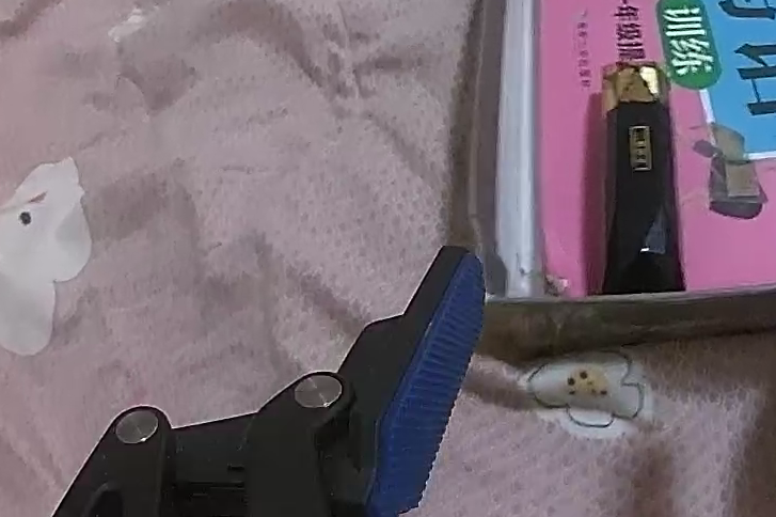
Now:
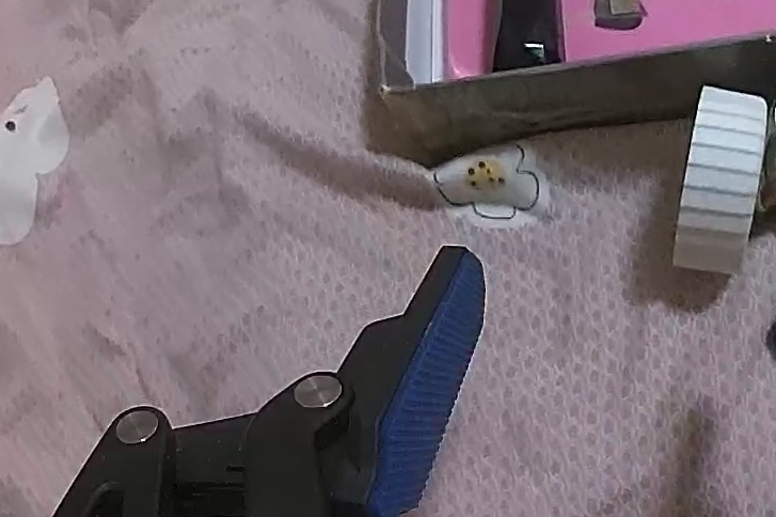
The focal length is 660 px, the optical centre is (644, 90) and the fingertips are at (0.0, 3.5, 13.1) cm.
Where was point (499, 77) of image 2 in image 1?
[619, 299]
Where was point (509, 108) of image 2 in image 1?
[620, 321]
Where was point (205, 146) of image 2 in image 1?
[253, 297]
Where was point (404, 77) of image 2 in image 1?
[500, 271]
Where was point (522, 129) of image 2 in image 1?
[630, 338]
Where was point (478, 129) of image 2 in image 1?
[581, 335]
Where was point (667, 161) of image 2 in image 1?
out of view
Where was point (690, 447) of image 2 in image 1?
out of view
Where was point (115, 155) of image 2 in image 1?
[144, 275]
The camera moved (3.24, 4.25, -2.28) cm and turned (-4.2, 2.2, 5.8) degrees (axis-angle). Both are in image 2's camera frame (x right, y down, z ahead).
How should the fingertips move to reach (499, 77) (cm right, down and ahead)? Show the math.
Match in image 1: (619, 299)
Lens distortion: small
Without the rotation = (619, 299) rotated by (4.2, -2.2, -5.8) degrees = (613, 250)
Disparity in y = 250 - 77 = 173 px
Pixels from centre = 250 - 90 = 160 px
Depth = (focal length * move down - pixels from centre * move ahead) / disparity = (660 * 4.25 - 160 * (-2.28)) / 173 = (2805 - (-364.8)) / 173 = 3169.8 / 173 = 18.3 cm
Right of the camera = (x - centre x) * depth / focal length = (499 - 644) * 18.3 / 660 = -4.0 cm
Down from the camera = (y - centre y) * depth / focal length = (77 - 90) * 18.3 / 660 = -0.4 cm
From the fingertips = (right, down, depth) - fingertips = (-4.0, -0.4, 18.3) - (0.0, 3.5, 13.1) = (-4.0, -3.9, 5.2) cm
If I closed now, would that point be between the fingertips? no
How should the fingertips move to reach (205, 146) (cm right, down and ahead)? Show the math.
Match in image 1: (253, 297)
Lens distortion: too large to triangulate
Depth by eye: about 18.6 cm
Right of the camera: about -14.8 cm
Down from the camera: about 1.9 cm
From the fingertips = (right, down, depth) - fingertips = (-14.8, 1.9, 18.6) - (0.0, 3.5, 13.1) = (-14.8, -1.6, 5.5) cm
If I closed now, would that point be between the fingertips? no
